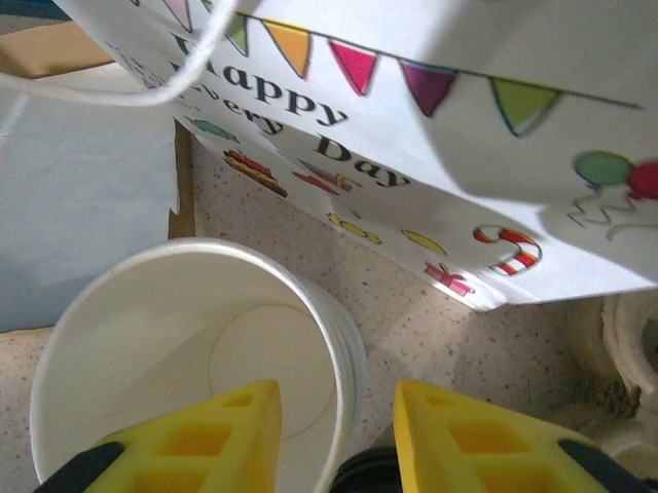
Q1. From where this photo was taken, how far away is pixel (44, 283)?
A1. 28.8 cm or so.

Q2. Tell me the distance from the viewpoint to pixel (427, 315).
A2. Pixel (427, 315) sits about 26.9 cm away.

Q3. Is it pixel (349, 298) or pixel (144, 411) that's closer to the camera?
A3. Pixel (144, 411) is the nearer one.

Q4. Along the viewing direction, how far away is pixel (569, 365)?
A4. 25.2 cm.

Q5. How far into the scene is pixel (162, 249), counting from the camera?
A5. It's about 11.6 cm away.

Q6. How much distance separates the camera from pixel (575, 46)?
A6. Estimated at 4.8 cm.

